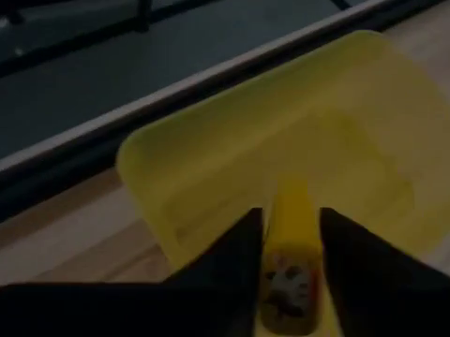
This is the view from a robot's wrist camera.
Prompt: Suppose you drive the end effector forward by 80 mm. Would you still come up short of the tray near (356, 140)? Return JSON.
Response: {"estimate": true}

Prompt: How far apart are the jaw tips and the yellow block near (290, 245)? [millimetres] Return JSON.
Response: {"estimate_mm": 29}

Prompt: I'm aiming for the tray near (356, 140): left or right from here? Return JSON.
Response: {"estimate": "right"}

